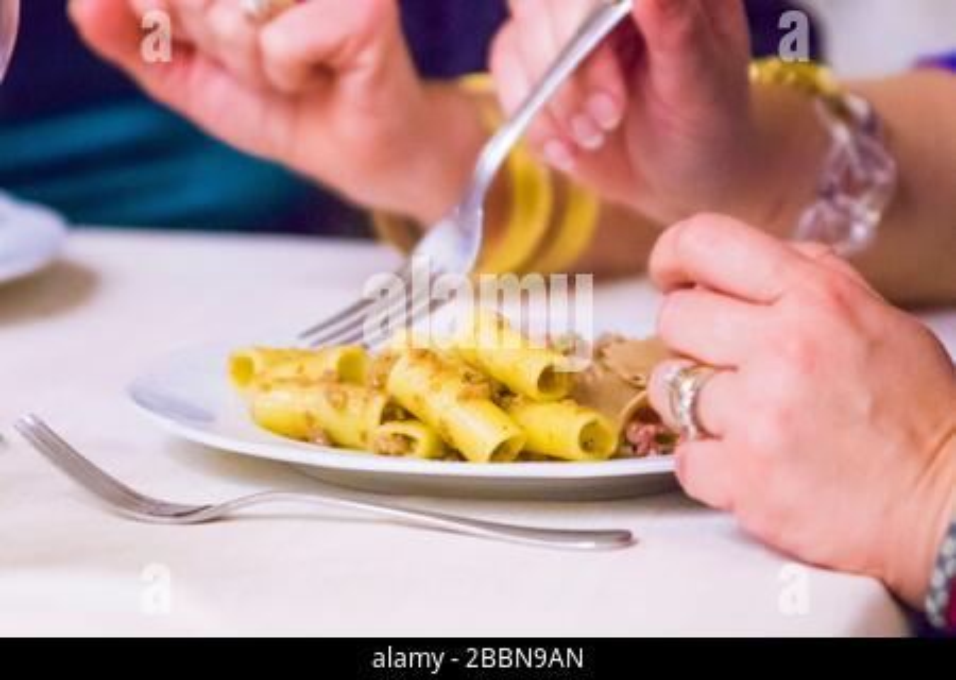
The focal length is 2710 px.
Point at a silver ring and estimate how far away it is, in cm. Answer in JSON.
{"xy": [687, 396], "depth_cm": 82.4}
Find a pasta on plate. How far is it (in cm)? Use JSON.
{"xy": [459, 396], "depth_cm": 84.6}
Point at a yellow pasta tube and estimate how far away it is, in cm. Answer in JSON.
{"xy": [321, 411], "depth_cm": 86.4}
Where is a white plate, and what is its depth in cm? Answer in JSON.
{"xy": [228, 428], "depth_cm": 88.1}
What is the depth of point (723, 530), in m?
0.814
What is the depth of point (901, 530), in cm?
78.3
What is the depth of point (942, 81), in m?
1.235
